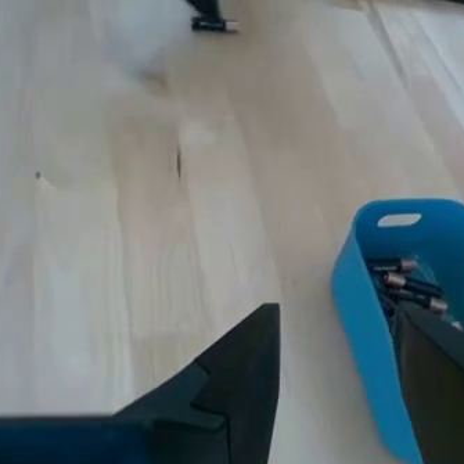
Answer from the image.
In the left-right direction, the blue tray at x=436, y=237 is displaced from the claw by 3.3 inches right.
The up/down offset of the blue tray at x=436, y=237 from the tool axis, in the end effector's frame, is 1.9 inches down.
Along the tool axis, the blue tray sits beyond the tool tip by 8.0 inches.
